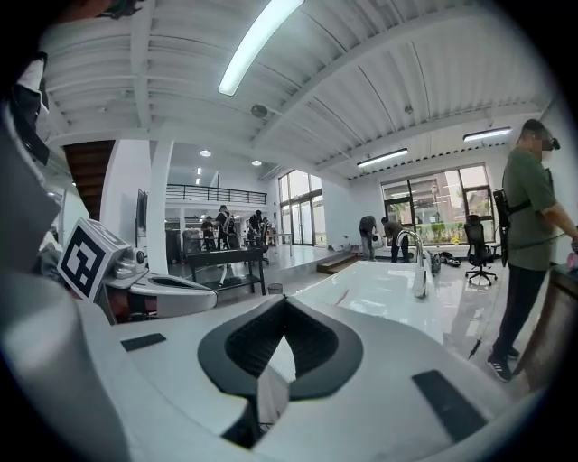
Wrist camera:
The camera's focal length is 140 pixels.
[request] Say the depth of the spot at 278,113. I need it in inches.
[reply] 55.9 inches
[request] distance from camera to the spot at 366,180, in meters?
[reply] 4.004 meters
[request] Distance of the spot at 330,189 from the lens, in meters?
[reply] 4.944 meters
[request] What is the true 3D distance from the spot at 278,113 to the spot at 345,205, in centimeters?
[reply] 387.8 centimeters
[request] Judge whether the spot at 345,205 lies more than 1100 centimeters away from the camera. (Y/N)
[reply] N
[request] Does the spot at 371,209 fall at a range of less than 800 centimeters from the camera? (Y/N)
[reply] Y
